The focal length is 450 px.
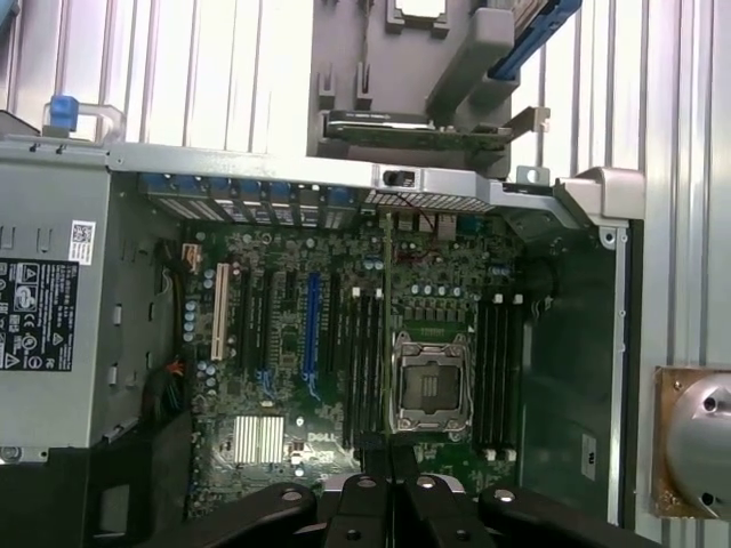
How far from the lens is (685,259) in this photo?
0.487m

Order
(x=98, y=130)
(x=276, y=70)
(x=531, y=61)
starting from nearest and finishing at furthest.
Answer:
(x=98, y=130) < (x=276, y=70) < (x=531, y=61)

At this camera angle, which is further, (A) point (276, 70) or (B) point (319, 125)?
(A) point (276, 70)

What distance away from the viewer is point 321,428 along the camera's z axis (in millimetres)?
412

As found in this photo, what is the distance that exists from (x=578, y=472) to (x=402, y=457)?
274 millimetres

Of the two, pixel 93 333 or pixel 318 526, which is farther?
pixel 93 333

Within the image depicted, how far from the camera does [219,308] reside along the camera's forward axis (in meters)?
0.397

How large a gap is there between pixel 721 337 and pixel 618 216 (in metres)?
0.315

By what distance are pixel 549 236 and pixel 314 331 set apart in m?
0.216

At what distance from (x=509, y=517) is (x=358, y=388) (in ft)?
1.074

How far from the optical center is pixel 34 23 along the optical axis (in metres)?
0.415

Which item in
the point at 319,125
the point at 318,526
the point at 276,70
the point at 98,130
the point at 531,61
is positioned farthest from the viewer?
the point at 531,61

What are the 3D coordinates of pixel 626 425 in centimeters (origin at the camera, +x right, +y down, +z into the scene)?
(17.0, 9.5, 29.0)

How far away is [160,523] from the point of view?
0.314m

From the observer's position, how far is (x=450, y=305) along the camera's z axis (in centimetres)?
43.1

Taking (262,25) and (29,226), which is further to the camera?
(262,25)

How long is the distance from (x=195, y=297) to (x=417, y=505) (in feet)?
1.143

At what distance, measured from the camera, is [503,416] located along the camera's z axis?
1.416ft

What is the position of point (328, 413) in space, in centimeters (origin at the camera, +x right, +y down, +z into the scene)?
(-3.3, 12.4, 41.3)

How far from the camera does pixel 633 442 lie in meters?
0.290

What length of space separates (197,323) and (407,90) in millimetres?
302

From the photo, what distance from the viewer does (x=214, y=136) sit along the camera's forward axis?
0.430 metres

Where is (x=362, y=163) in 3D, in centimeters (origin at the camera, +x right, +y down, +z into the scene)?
(-0.1, -7.1, 27.7)
